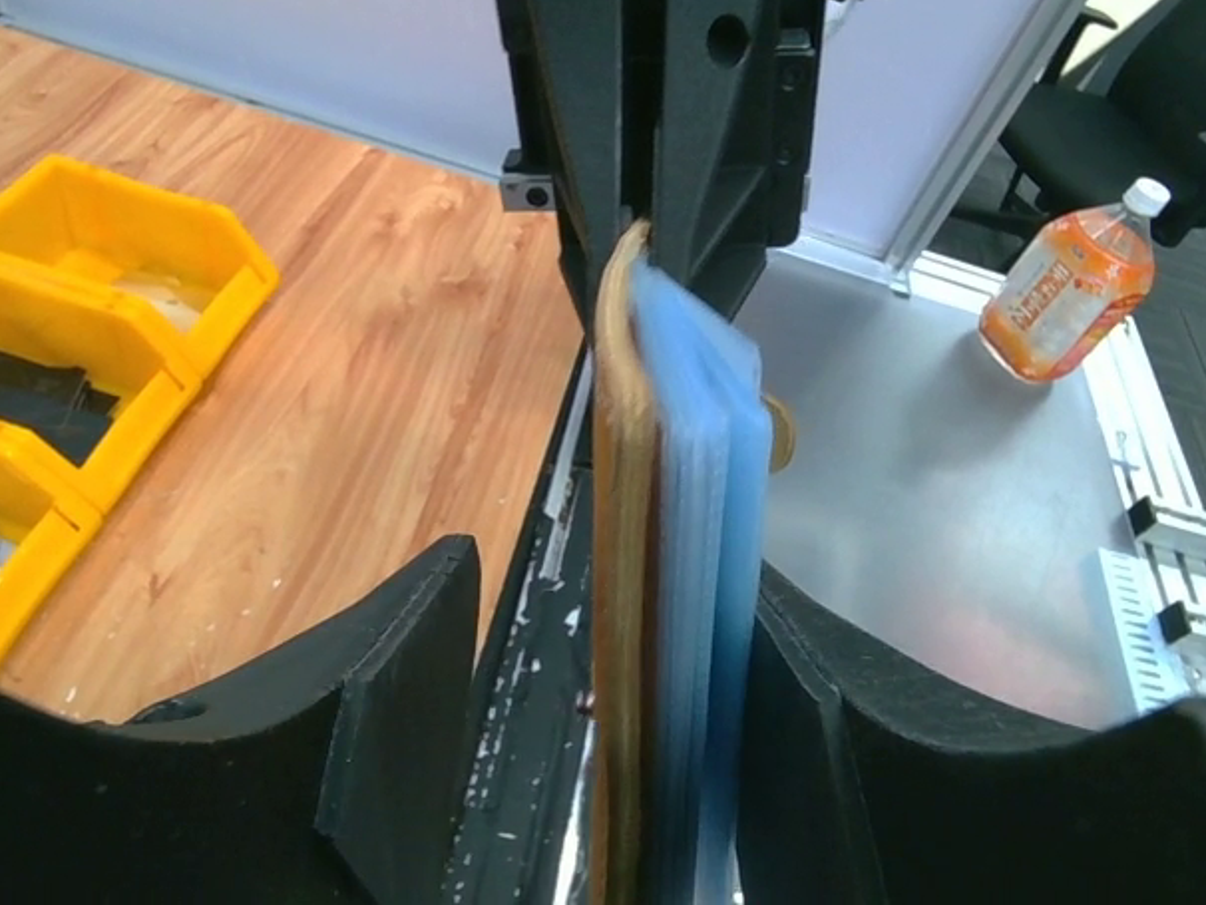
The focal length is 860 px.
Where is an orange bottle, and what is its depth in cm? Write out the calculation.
Location: (1081, 277)
Opposite edges: (1039, 231), (1124, 316)
Size in pixels = √((1124 − 1039)² + (316 − 231)²) = 120 px
Real size ≈ 10.6 cm
Distance = focal length × real size ÷ size in pixels = 860 × 10.6 ÷ 120 = 76.0 cm
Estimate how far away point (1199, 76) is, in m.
2.145
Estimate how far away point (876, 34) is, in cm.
77.3
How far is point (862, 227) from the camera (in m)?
0.920
